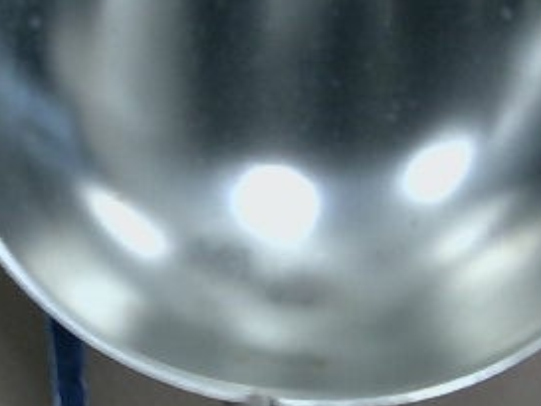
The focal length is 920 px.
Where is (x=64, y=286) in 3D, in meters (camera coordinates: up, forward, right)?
(-0.012, 0.130, -0.030)

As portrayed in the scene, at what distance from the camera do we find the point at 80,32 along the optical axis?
14.1cm

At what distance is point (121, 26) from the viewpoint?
143mm

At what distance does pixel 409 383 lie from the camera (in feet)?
0.444

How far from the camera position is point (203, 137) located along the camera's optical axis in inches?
5.73

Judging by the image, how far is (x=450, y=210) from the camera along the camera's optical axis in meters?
0.149

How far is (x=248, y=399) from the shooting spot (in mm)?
131

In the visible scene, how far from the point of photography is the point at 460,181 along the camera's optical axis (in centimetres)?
15.0

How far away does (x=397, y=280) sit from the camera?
0.145m

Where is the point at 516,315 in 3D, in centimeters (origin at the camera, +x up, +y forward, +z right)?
(-1.7, 14.3, 3.7)

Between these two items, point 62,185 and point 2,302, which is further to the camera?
point 2,302

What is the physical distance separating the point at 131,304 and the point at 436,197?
0.170 feet

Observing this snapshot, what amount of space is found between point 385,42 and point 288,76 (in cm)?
1.6

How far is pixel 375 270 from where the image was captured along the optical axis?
0.145m

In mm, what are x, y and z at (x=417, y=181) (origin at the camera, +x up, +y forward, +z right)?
(3, 149, 23)

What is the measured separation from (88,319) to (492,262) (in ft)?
0.208

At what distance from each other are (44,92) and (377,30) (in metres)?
0.053
